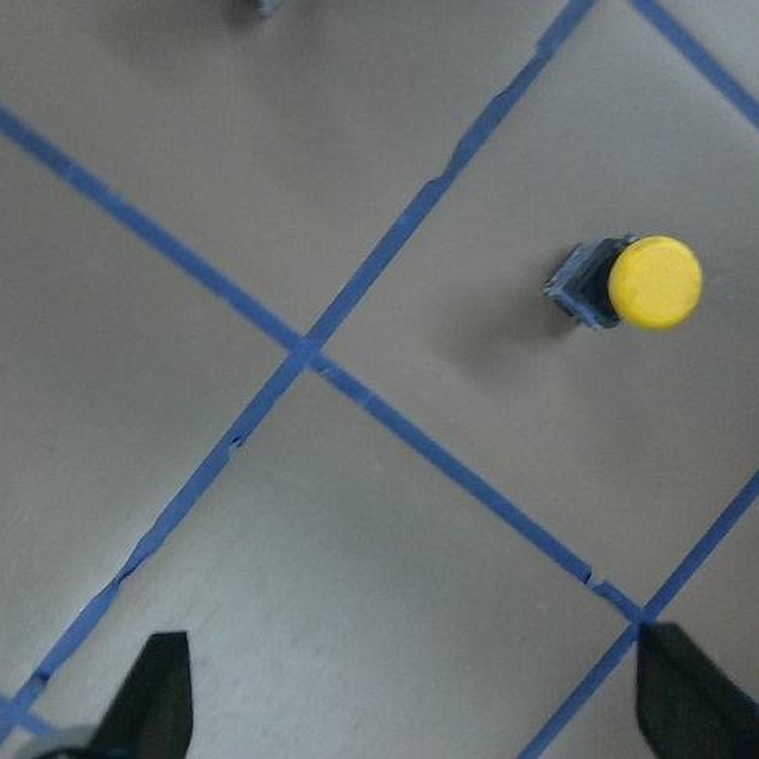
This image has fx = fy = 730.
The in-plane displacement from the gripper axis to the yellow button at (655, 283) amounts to 0.11 m right and 0.08 m up.
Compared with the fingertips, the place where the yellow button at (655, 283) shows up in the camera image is higher.
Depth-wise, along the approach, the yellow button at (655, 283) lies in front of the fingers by 0.14 m.
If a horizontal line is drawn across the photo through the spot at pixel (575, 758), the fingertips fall above it.
